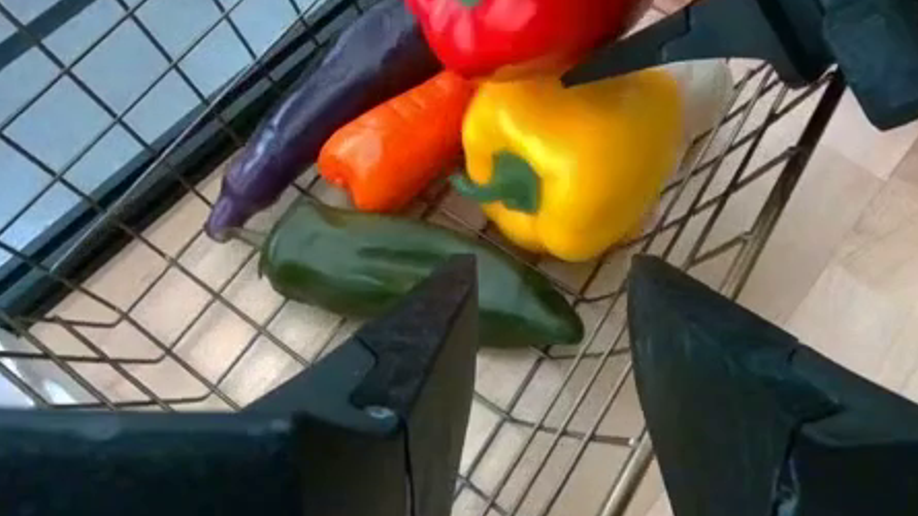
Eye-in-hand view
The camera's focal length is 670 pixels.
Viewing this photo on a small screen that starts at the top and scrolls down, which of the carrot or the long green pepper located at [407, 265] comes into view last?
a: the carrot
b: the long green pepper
b
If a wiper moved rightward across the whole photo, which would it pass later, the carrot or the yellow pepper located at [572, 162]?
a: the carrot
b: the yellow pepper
b
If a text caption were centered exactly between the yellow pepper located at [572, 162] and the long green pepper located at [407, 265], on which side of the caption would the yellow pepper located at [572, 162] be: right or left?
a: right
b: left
a
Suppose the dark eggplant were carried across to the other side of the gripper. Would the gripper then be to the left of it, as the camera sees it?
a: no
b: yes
b
